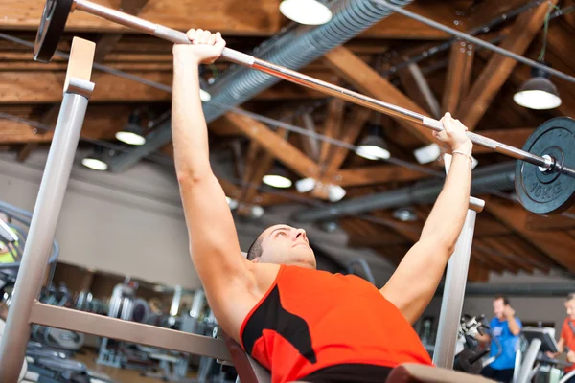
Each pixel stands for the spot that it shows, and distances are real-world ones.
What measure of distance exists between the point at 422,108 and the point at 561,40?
4.59ft

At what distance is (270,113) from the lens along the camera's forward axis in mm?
9219

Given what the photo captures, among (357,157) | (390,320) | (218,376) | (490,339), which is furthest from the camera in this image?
(357,157)

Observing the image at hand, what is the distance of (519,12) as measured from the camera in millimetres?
5414

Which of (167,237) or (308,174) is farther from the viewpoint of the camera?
(167,237)

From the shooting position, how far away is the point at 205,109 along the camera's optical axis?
7.35 m

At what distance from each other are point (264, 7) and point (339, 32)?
1.17 metres

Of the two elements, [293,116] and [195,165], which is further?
[293,116]

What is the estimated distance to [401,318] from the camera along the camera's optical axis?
4.84 ft

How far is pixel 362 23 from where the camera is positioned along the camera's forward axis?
441 centimetres

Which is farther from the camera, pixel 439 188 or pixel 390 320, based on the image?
pixel 439 188

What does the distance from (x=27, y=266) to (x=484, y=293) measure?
11.3m

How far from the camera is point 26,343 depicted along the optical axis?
1.46m

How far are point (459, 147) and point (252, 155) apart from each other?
859 centimetres

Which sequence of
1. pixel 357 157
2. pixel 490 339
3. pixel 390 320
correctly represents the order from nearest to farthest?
1. pixel 390 320
2. pixel 490 339
3. pixel 357 157

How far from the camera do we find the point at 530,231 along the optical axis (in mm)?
9383

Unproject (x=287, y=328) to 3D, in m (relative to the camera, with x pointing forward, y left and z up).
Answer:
(1.42, 0.00, -0.30)

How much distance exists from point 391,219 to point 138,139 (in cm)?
547

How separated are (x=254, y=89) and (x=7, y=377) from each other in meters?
5.04

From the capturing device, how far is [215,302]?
151cm

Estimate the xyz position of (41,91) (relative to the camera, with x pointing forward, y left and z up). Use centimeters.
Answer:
(745, 282, 115)

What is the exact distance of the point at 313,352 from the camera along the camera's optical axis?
4.42 ft

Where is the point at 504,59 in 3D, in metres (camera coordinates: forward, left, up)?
(5.65, -1.89, 1.15)
